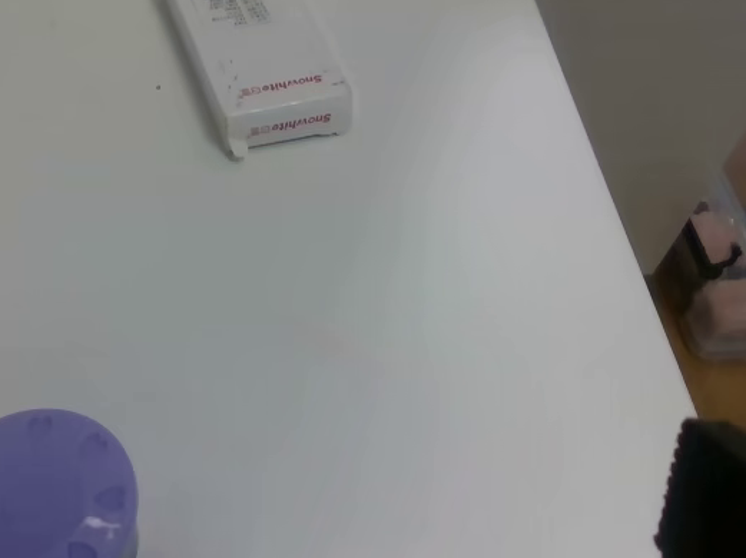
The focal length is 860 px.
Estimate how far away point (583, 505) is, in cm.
37.7
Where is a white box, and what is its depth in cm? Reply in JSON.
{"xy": [269, 72], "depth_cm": 49.5}
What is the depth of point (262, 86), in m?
0.487
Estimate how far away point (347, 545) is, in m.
0.363
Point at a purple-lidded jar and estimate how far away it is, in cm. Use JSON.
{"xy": [43, 490], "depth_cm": 31.7}
